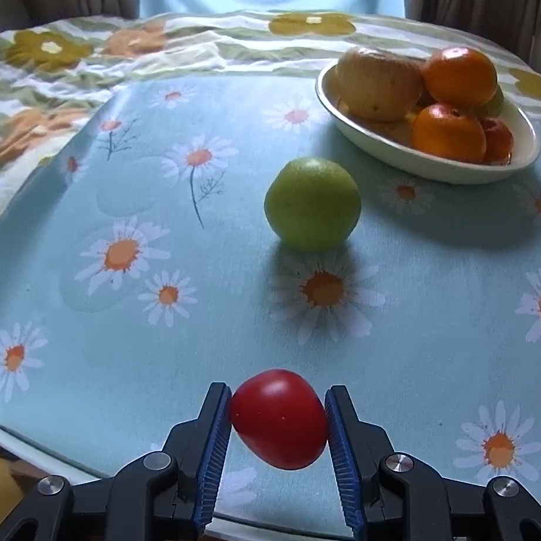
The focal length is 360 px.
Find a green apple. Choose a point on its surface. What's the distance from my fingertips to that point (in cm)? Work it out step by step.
Where the fingertips would meet: pixel (278, 395), depth ≈ 13.1 cm
Green apple: pixel (312, 202), depth ≈ 17.7 cm
Ahead = object depth − fingertip depth = 17.7 − 13.1 = 4.6 cm
Right of the fingertips ≈ 1.7 cm
Down from the fingertips ≈ -8.5 cm
Total distance = √(ahead² + right² + down²) = √(4.6² + 1.7² + (-8.5)²) = 9.8 cm
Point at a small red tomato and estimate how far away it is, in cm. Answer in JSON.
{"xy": [276, 413], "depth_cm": 10.6}
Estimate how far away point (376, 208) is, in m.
0.23
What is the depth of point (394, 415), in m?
0.16
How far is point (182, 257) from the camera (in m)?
0.21
